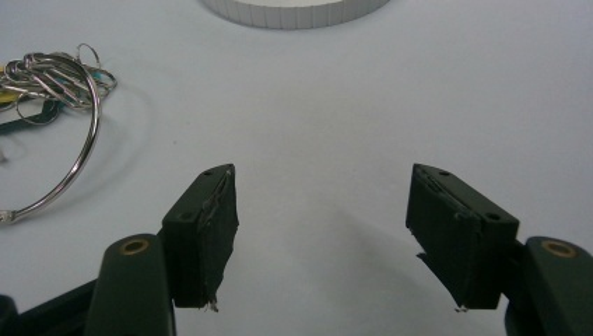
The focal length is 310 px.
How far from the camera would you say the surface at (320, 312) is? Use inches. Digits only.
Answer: 4.5
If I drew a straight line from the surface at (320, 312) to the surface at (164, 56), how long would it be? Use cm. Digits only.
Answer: 17.6
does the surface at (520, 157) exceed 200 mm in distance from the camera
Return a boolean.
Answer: False
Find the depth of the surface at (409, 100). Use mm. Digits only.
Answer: 166
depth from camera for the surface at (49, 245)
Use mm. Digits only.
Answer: 133
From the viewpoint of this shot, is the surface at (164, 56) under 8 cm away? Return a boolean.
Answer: False
